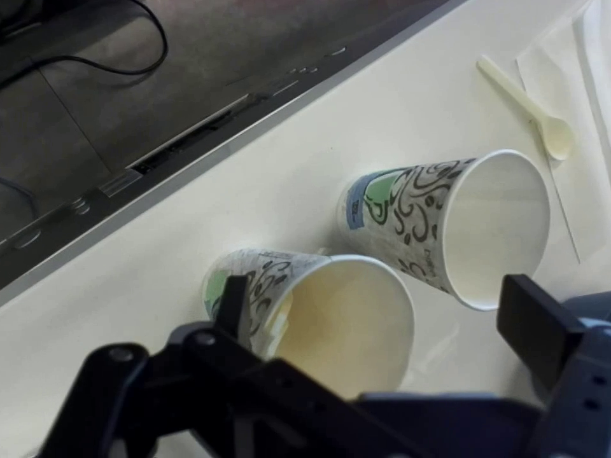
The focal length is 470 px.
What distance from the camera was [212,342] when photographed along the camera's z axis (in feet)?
0.371

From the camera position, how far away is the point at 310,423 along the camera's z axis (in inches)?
3.17

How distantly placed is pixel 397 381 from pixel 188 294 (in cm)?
13.5

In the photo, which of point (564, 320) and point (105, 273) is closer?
point (564, 320)

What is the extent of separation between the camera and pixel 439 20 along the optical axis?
0.361 metres

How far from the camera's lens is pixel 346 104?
32.8 centimetres

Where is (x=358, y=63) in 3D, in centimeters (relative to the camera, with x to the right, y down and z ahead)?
(3.8, -12.2, 34.8)

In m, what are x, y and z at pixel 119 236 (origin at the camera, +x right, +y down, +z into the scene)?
(-0.106, 0.005, 0.263)

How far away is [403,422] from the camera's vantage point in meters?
0.089

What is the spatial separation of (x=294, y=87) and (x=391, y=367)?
9.05 inches

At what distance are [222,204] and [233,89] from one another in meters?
0.904

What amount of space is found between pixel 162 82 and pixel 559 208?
869 millimetres

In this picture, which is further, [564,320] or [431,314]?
[431,314]

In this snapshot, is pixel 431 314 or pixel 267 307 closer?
pixel 267 307

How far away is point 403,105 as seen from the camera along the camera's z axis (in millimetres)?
353

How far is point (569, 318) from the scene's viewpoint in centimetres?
13.0

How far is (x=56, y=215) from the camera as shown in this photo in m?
0.351

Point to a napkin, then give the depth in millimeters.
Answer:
(595, 159), 484 millimeters
